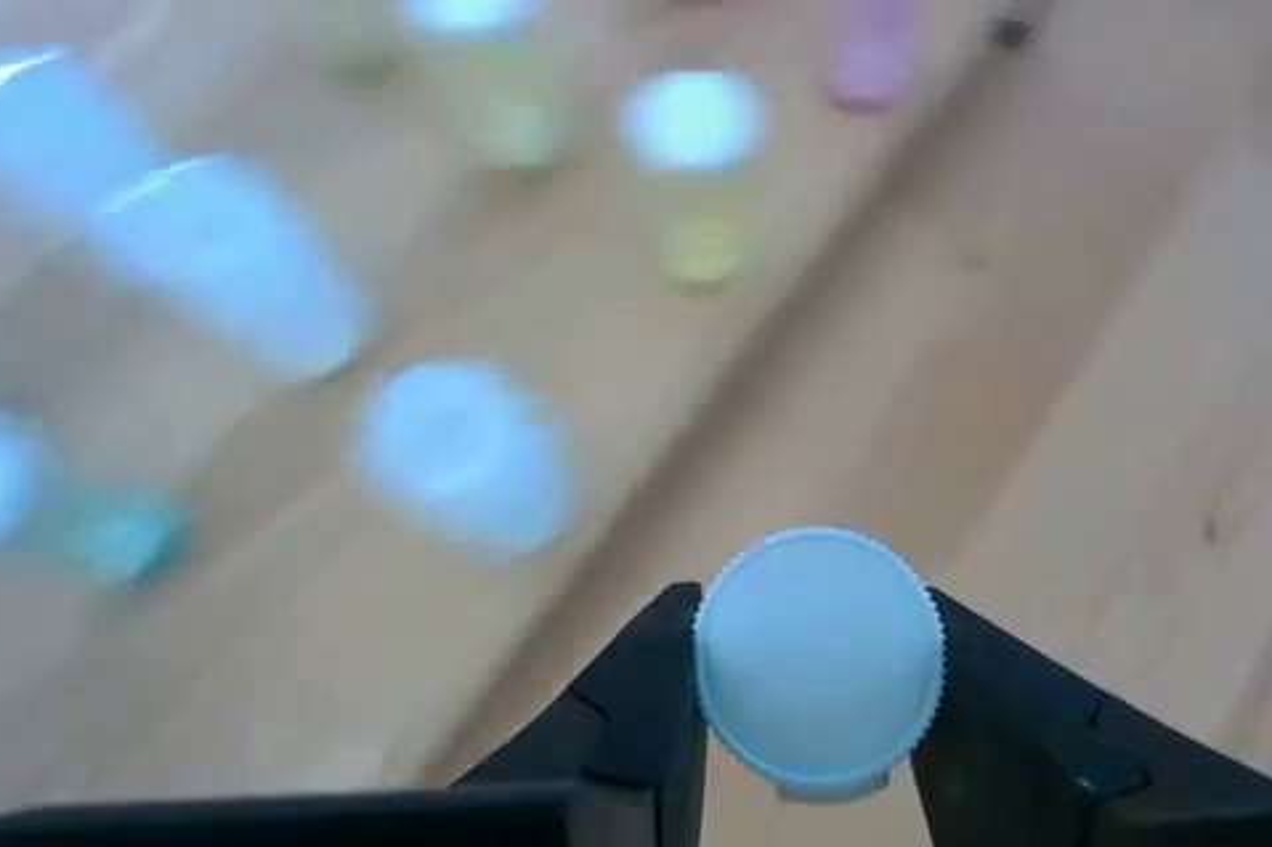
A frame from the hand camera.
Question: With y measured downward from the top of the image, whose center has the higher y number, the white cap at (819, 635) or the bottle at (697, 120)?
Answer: the white cap

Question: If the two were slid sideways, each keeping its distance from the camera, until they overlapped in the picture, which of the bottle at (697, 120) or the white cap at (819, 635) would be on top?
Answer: the white cap

